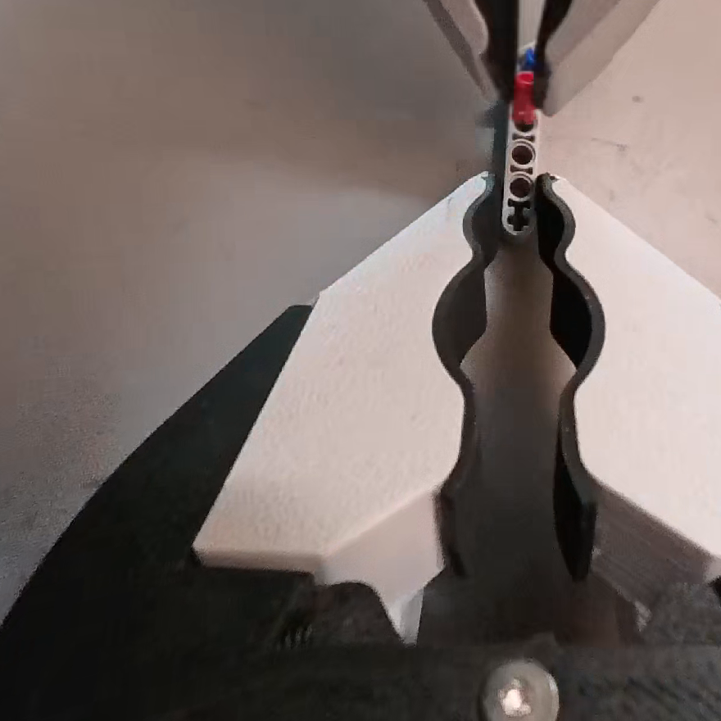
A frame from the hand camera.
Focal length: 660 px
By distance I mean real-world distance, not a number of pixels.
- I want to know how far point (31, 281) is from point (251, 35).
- About 0.072 metres.
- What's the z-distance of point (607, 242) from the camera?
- About 0.100 metres.
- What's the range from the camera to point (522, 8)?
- About 0.151 metres.
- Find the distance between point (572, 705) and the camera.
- About 0.052 metres.
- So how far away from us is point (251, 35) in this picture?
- About 0.157 metres.
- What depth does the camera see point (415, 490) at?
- About 0.073 metres.
